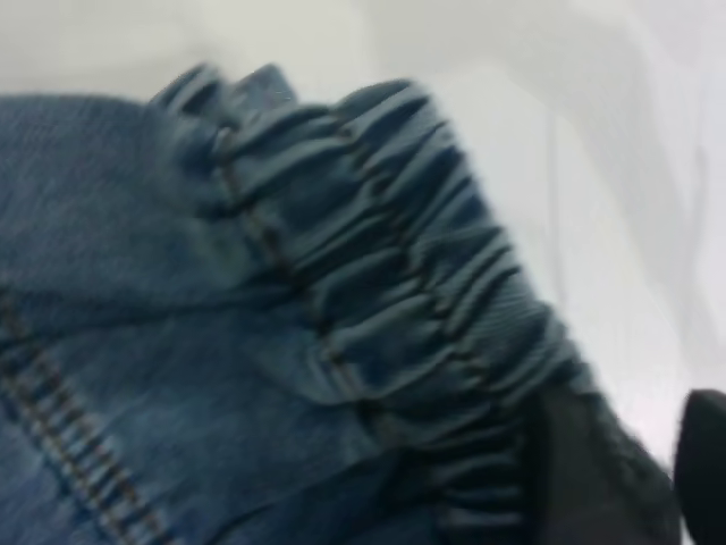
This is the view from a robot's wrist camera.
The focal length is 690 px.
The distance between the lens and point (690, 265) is 38.0 centimeters.
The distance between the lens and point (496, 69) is 30.8 centimeters.
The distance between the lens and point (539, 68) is 32.4 centimeters.
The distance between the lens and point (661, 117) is 37.9 centimeters.
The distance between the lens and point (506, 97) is 30.9 centimeters.
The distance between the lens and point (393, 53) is 27.4 centimeters.
